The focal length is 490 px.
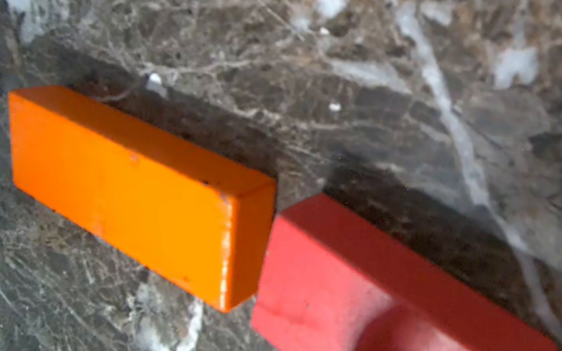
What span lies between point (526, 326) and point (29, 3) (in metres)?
0.17

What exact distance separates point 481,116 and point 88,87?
126 mm

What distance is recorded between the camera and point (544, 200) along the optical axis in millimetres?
82

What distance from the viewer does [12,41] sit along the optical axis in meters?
0.19

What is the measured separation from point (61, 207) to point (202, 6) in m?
0.07

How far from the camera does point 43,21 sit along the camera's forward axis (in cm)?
17.8

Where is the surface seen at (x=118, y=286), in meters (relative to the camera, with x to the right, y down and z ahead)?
(-0.048, 0.032, 0.186)

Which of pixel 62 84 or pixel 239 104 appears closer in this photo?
pixel 239 104

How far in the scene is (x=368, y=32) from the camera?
9.9 cm

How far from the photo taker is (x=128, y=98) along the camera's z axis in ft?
0.52

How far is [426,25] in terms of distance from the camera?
3.53 inches

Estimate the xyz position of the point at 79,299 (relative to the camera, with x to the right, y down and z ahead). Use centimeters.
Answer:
(-6.4, 3.8, 20.4)

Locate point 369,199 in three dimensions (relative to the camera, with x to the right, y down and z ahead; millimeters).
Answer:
(20, 5, 109)

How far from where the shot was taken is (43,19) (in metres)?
0.18

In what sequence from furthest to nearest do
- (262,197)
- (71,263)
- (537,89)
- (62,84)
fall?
1. (71,263)
2. (62,84)
3. (262,197)
4. (537,89)

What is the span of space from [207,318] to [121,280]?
0.04m

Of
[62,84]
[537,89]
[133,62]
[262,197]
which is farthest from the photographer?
[62,84]

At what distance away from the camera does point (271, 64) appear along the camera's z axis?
0.390 ft

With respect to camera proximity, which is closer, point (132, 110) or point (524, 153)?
point (524, 153)

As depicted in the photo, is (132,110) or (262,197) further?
(132,110)

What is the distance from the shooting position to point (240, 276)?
12.7 centimetres

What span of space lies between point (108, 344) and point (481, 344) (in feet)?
0.48

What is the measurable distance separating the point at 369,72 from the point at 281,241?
38 mm
